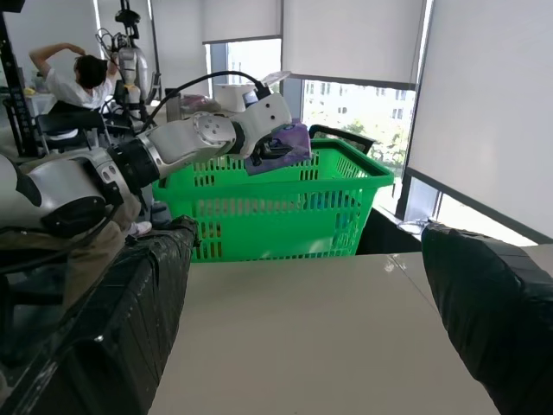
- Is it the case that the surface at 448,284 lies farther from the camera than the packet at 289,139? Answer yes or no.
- no
